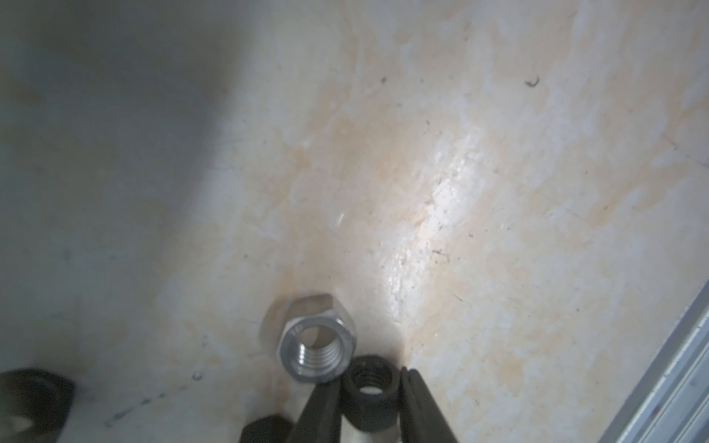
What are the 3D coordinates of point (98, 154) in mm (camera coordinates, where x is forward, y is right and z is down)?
(63, -67, -19)

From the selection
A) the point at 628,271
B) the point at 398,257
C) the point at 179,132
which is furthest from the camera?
the point at 628,271

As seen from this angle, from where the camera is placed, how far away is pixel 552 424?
122 mm

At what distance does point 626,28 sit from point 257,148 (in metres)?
0.125

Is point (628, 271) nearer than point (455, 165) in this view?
No

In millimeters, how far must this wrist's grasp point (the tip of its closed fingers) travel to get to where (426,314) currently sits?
33

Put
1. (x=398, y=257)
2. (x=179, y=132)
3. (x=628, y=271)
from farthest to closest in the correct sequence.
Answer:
(x=628, y=271) → (x=398, y=257) → (x=179, y=132)

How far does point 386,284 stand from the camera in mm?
87

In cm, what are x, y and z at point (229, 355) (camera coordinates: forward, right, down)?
(8.1, -4.4, 3.8)

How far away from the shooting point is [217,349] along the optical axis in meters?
0.080

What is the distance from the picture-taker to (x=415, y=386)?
3.15 inches

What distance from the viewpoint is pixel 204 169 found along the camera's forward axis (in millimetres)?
68

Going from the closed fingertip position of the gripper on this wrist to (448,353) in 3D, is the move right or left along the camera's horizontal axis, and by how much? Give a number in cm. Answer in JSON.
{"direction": "right", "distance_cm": 3.4}

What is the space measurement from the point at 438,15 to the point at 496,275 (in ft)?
0.270

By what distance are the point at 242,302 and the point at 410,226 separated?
59 mm

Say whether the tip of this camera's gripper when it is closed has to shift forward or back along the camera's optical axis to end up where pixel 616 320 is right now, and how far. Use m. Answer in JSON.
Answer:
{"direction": "forward", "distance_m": 0.019}

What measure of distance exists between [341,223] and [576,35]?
0.095 meters

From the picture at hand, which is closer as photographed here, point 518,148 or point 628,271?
point 518,148

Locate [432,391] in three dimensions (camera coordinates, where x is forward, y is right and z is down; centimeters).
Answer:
(10.2, 2.9, 6.1)

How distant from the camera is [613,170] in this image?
0.311 ft

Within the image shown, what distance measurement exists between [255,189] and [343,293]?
4.1 centimetres

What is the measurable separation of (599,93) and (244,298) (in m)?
0.136

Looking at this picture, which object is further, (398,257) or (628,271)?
(628,271)

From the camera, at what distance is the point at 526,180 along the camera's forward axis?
0.088 metres

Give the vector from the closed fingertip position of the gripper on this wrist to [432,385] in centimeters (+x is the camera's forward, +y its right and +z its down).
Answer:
(0.6, 2.8, 0.8)

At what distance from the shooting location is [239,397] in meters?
0.085

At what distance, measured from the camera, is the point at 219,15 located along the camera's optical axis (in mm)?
61
